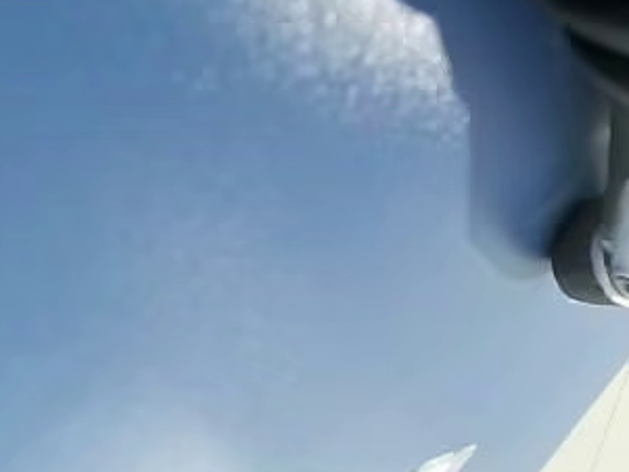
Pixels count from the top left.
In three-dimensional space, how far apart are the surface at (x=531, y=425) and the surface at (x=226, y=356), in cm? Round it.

8

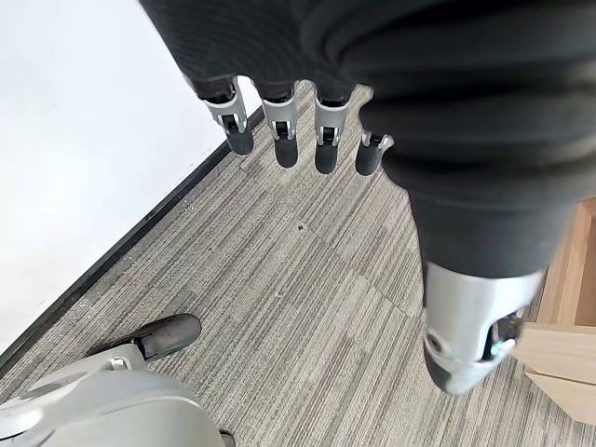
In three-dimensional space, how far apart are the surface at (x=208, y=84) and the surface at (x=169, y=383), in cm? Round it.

21

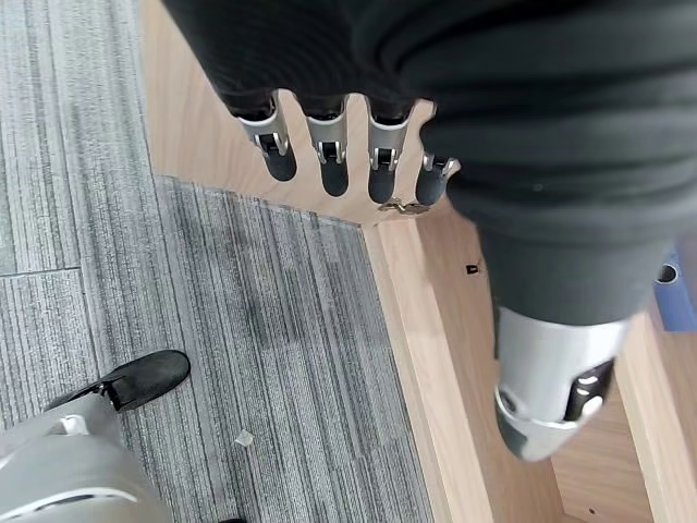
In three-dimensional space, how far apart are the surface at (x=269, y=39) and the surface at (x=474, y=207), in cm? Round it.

5

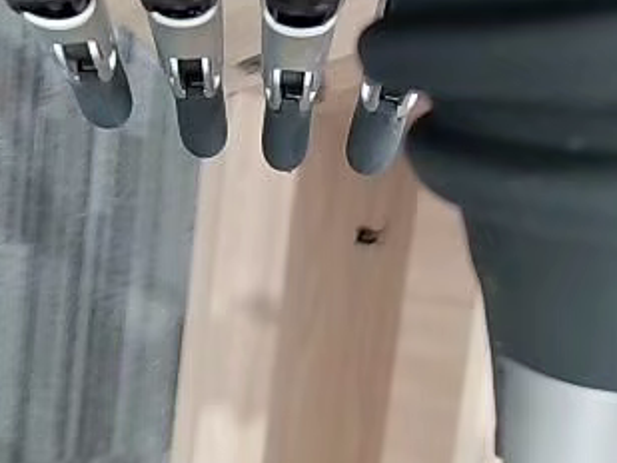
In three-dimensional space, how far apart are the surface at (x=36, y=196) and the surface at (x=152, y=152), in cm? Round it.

15

